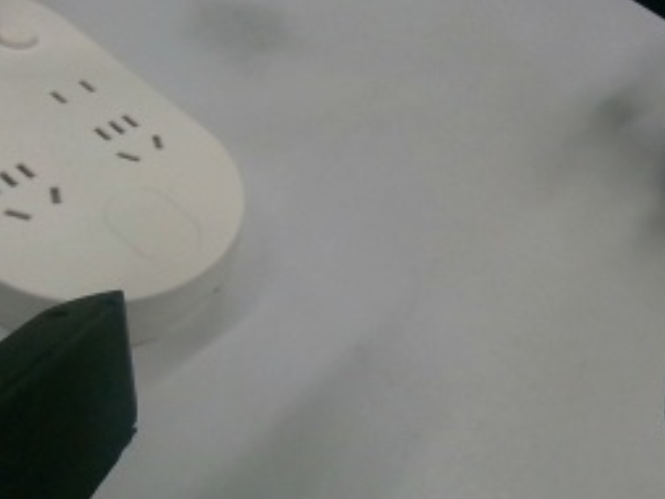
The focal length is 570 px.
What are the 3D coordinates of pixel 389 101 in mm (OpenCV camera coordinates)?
(33, -84, 332)

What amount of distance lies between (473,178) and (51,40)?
0.210 m

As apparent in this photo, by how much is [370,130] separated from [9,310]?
0.647 feet

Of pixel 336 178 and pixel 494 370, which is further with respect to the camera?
pixel 336 178

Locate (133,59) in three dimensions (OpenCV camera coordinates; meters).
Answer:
(-0.099, -0.094, 0.292)

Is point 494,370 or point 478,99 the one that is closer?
point 494,370

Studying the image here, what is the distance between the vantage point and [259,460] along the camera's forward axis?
190 mm

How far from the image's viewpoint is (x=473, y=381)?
0.233m

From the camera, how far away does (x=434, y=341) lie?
9.41 inches

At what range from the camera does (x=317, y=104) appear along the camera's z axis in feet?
1.025

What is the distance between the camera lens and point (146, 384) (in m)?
0.196

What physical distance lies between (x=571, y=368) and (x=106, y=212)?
0.202 meters

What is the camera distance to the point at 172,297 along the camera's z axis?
0.187m

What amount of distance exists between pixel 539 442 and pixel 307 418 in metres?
0.095

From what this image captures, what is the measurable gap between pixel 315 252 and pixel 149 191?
7.7 cm

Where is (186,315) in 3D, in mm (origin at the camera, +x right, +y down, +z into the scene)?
(-53, 24, 208)

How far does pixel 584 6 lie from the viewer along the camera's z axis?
19.27 inches

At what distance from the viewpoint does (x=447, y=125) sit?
13.16 inches

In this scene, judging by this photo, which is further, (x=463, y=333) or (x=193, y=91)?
(x=193, y=91)

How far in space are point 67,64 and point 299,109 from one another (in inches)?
4.51

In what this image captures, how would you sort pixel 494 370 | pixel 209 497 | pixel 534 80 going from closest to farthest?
pixel 209 497 < pixel 494 370 < pixel 534 80

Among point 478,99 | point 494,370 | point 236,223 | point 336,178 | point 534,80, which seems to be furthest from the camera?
point 534,80

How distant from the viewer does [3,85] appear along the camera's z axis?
21.5 cm
